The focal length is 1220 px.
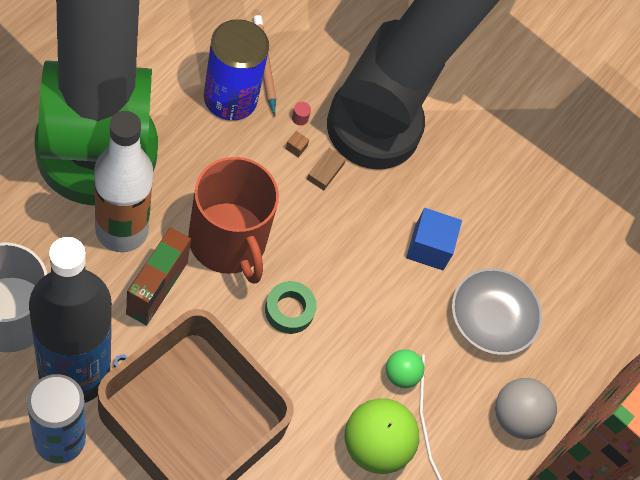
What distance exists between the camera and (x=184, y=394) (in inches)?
51.48

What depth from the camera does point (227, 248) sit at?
1320 mm

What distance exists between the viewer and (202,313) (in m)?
1.288

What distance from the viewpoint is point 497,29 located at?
5.220ft

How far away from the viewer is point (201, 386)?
1314 mm

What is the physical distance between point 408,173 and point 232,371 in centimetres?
33.6

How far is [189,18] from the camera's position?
4.991 ft

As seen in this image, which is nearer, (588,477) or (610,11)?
(588,477)

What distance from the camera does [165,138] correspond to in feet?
4.732

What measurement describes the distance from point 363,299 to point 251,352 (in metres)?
0.146

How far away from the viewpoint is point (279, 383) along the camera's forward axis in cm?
133.3

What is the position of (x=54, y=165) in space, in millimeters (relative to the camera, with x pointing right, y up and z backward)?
(-298, 84, -1365)

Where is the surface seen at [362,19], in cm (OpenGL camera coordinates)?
(5.5, 28.3, -156.3)

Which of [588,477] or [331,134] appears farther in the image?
[331,134]

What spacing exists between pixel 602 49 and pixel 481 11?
1.516 feet

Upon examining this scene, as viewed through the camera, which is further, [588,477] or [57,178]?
[57,178]

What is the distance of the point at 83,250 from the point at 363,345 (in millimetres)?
429

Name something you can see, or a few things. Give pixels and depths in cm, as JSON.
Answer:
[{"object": "ball", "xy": [526, 408], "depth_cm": 129.8}, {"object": "mug", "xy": [233, 206], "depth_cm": 141.3}]
